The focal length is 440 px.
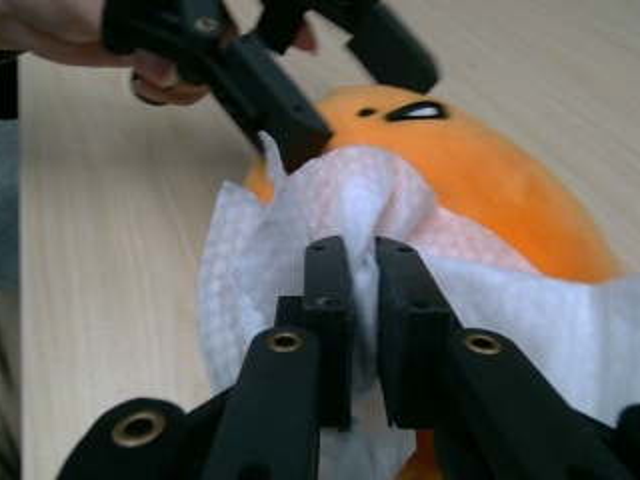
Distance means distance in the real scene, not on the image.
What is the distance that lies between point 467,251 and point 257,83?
0.075 metres

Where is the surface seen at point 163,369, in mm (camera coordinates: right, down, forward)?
(-67, 55, 183)

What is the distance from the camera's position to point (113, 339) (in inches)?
7.56

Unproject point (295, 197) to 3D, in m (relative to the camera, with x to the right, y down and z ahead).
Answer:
(-0.006, -0.010, 0.106)

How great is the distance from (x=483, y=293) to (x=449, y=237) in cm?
1.8

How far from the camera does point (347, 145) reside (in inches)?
5.01

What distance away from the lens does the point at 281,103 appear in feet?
0.411

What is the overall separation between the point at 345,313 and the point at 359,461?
32 mm

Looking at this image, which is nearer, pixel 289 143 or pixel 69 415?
pixel 289 143

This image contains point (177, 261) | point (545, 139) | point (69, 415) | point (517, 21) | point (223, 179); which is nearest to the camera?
point (69, 415)

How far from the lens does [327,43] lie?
1.244 ft

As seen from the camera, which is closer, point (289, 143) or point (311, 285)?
point (311, 285)

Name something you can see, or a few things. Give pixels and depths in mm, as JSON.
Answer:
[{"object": "wipe", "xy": [351, 201], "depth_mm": 107}]

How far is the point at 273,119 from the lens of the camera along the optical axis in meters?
0.129

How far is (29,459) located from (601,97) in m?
0.413

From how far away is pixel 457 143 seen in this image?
0.449 ft

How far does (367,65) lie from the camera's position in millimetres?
185

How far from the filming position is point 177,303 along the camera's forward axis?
20.5cm
